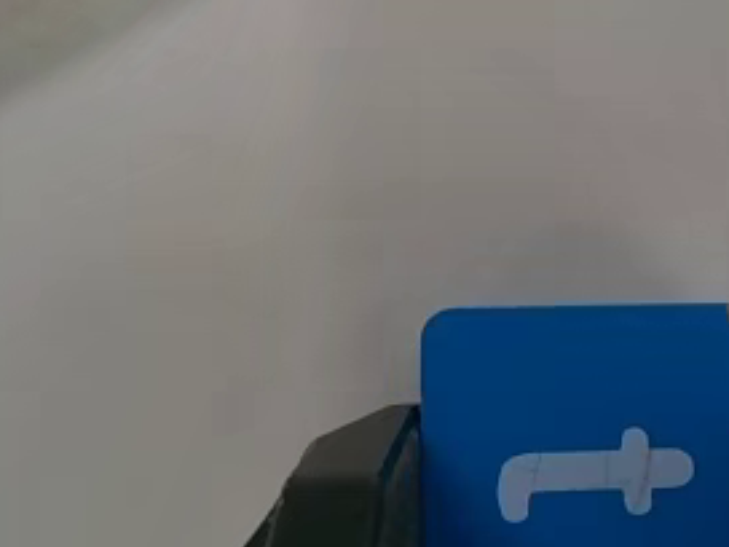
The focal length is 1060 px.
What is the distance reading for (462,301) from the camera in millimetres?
116

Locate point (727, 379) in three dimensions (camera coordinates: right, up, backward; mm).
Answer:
(33, -10, -92)

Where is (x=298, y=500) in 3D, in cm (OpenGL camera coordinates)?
(-0.4, -1.6, -7.5)

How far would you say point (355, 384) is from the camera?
0.377ft

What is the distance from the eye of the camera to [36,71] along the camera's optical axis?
0.402 feet

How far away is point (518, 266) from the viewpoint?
116mm

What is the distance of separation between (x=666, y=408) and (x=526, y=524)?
0.053 ft

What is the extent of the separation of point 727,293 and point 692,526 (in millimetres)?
34

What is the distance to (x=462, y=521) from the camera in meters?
0.091

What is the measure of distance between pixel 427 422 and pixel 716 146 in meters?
0.050

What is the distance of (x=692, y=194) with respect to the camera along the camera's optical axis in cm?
11.6

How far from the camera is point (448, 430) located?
9.2 centimetres

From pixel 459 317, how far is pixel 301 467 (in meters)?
0.025

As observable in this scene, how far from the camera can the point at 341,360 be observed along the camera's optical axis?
116 mm

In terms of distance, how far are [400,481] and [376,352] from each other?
0.116 feet

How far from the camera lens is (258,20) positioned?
12.3 centimetres

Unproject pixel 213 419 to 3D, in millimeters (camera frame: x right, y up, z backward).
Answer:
(-16, -16, -116)
